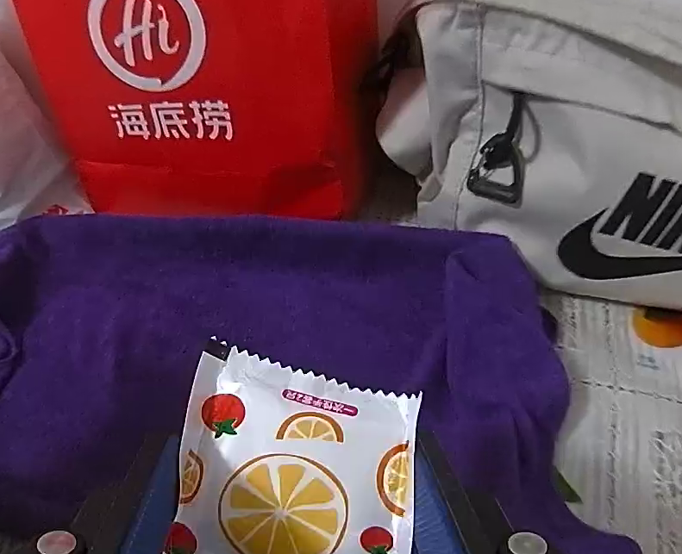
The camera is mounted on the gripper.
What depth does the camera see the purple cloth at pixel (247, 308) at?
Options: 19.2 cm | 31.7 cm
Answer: 31.7 cm
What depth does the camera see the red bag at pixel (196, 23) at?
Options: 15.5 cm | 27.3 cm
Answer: 27.3 cm
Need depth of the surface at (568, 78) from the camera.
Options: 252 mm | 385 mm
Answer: 252 mm
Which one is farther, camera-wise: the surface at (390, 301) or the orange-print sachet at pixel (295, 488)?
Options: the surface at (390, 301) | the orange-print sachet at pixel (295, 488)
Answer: the surface at (390, 301)
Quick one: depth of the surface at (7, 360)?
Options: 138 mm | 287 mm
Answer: 287 mm
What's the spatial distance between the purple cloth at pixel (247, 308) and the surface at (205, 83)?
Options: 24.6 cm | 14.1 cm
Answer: 14.1 cm
